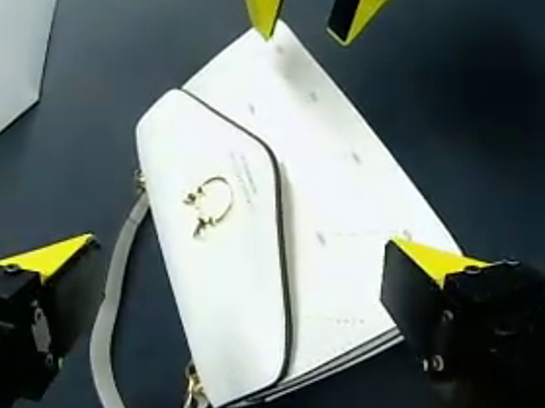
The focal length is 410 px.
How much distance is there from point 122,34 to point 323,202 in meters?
0.384

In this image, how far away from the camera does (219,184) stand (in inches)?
8.85

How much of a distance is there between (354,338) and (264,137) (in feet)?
0.384

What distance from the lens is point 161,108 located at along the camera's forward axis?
0.900 feet

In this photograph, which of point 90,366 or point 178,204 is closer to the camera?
point 178,204

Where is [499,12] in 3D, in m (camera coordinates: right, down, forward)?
(0.170, -0.127, 0.245)

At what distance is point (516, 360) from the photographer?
5.8cm

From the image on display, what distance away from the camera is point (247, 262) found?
201 mm

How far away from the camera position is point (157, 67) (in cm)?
38.5

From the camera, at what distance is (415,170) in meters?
0.238

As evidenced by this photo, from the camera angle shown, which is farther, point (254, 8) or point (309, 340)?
point (254, 8)

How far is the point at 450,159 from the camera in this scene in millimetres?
230

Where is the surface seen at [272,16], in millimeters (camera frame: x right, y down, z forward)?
(1, -98, 202)

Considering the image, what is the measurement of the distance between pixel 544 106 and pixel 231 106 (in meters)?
0.197

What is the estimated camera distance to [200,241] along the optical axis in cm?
22.0

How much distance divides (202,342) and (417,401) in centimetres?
11.3

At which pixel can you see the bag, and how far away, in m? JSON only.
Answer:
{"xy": [270, 225], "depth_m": 0.201}

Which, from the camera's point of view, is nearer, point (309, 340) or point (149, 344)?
point (309, 340)
